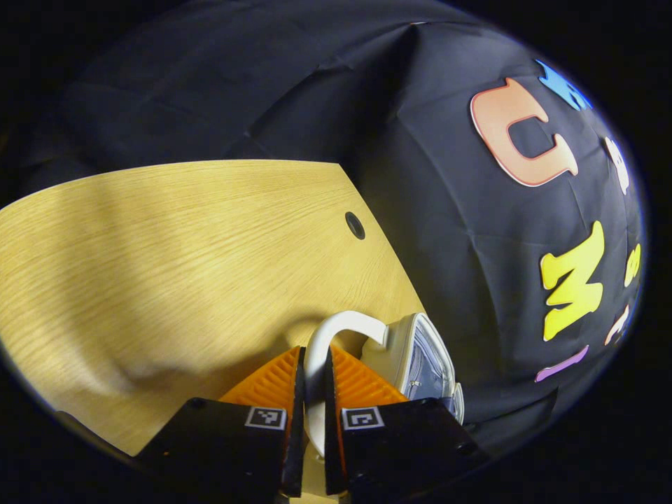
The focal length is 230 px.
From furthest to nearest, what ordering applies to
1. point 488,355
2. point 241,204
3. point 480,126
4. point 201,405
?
point 488,355 > point 480,126 > point 241,204 > point 201,405

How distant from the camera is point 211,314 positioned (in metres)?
0.106

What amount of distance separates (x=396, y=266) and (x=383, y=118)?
0.361m

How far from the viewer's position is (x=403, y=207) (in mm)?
458

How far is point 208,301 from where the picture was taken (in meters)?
0.109

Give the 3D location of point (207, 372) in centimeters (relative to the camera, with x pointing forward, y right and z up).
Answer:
(8.8, -6.6, -7.2)

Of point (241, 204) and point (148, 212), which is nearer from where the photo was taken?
point (148, 212)

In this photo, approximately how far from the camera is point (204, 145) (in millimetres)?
421

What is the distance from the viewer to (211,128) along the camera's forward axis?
38.5 cm

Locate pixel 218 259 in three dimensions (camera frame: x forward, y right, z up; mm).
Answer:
(127, -74, -5)

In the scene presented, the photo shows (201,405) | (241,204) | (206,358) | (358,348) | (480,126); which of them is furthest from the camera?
(480,126)

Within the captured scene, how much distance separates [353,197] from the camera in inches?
16.92

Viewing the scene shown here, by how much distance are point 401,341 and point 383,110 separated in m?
0.480

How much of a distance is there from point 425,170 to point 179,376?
0.501m

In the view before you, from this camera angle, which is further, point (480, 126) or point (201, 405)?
point (480, 126)

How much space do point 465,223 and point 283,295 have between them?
42.5 centimetres

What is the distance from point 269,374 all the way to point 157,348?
0.060m

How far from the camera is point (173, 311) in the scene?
0.290ft

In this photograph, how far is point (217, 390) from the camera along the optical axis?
3.40 inches

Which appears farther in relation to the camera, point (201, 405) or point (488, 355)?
point (488, 355)

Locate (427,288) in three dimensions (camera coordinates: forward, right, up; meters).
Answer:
(0.507, 0.223, -0.100)

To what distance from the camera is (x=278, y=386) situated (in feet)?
0.283

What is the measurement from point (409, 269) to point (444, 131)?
36.0cm
